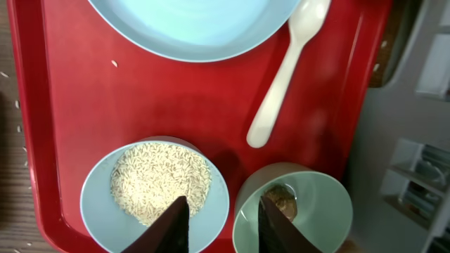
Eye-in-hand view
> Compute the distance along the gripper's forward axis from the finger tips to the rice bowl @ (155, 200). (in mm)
98 millimetres.
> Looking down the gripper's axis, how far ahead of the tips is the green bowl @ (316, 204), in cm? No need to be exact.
12 centimetres.
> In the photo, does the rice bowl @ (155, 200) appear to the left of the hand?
Yes.
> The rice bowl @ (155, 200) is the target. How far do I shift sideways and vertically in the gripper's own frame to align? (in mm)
Left by 68 millimetres; down by 91 millimetres.
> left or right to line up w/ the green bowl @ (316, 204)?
Right.
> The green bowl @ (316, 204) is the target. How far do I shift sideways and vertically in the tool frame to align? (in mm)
Right by 104 millimetres; down by 120 millimetres.
